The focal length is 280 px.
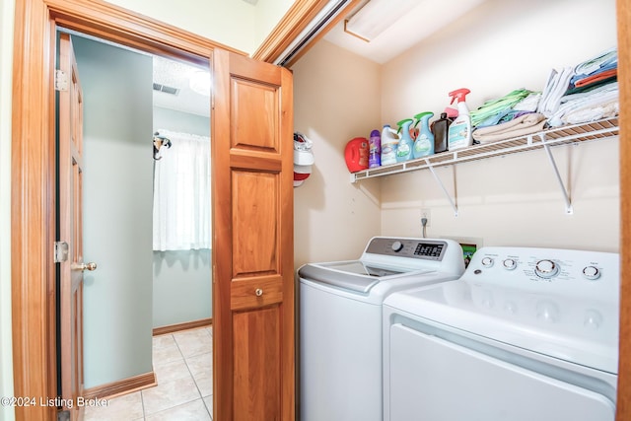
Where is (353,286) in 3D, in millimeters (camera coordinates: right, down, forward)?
(172, 344, 1249)

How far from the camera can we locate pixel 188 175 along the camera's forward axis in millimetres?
3506

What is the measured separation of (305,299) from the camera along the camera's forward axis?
5.29 ft

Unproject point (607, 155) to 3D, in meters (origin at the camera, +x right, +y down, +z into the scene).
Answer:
(1.25, -0.24, 1.18)

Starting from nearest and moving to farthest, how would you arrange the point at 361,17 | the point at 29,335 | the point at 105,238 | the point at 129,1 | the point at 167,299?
the point at 29,335 < the point at 129,1 < the point at 361,17 < the point at 105,238 < the point at 167,299

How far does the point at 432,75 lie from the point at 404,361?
5.82 feet

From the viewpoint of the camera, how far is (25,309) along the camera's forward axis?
1050 mm

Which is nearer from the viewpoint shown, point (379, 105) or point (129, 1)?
point (129, 1)

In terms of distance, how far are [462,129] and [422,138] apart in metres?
0.23

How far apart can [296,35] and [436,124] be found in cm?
92

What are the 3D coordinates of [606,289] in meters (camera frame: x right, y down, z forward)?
(1.05, 0.28, 0.99)

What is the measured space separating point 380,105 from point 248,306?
182 centimetres

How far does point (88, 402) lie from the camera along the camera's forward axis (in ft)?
6.40

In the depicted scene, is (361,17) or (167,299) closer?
(361,17)

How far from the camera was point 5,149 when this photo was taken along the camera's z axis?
3.44 ft

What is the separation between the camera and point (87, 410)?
1.92 metres

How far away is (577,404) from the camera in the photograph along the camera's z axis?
629 millimetres

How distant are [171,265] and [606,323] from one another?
374cm

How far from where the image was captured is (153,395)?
2.10m

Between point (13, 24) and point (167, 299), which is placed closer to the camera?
point (13, 24)

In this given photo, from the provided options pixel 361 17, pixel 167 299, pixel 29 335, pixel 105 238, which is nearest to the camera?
pixel 29 335

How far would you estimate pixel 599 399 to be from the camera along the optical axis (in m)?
0.60

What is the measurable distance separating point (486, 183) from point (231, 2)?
5.74ft
